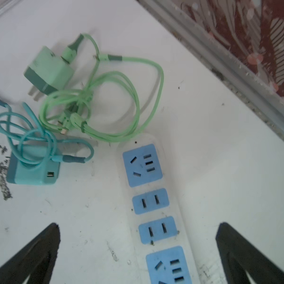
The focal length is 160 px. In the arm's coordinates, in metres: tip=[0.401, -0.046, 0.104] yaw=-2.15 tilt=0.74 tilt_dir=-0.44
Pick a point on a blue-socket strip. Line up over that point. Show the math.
Blue-socket strip: pixel (149, 196)
Going straight down, the gripper lands at: (145, 213)
Offset right in the image ≈ 0.004 m
Offset up in the image ≈ 0.014 m
Image right, in the arm's axes = (cos(yaw), sin(yaw)) = (cos(-2.15), sin(-2.15)) = (-0.547, -0.837)
Image up, in the arm's axes = (-sin(yaw), cos(yaw)) = (0.837, -0.547)
Move = offset right × image right + offset up × image up = 0.004 × (-0.547, -0.837) + 0.014 × (0.837, -0.547) = (0.010, -0.011) m
Goal = tip + move = (0.401, -0.046) + (0.010, -0.011) = (0.411, -0.057) m
Distance to move = √(0.010² + (-0.011)²) = 0.015 m
Lined up before the move (within 0.02 m)? 0.015 < 0.02, so yes
